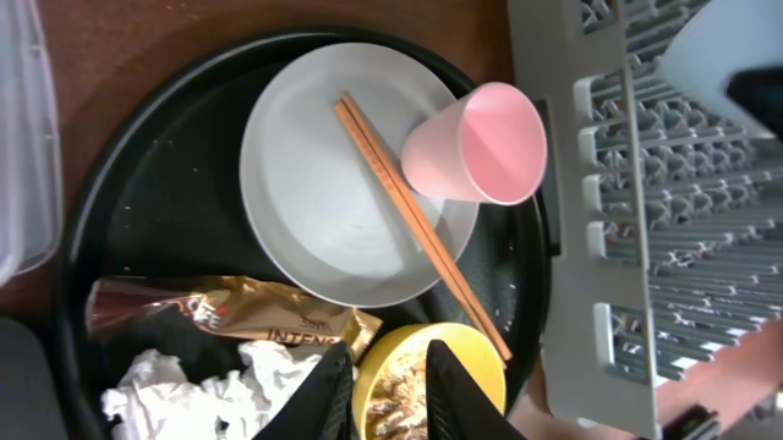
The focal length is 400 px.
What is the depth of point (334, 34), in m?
0.27
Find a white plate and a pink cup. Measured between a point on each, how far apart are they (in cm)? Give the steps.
White plate: pixel (333, 232), depth ≈ 28.6 cm
Pink cup: pixel (487, 139), depth ≈ 28.0 cm
Gap across the image ≈ 12.8 cm
Depth gap = 28.6 − 28.0 = 0.6 cm
Distance = √(gap across the image² + depth gap²) = √(12.8² + 0.6²) = 12.8 cm
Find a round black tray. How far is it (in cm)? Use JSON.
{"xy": [159, 224], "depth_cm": 23.6}
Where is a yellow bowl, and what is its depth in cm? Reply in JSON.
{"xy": [466, 341], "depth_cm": 30.0}
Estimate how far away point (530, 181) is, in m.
0.27
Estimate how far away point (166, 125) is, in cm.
23.6
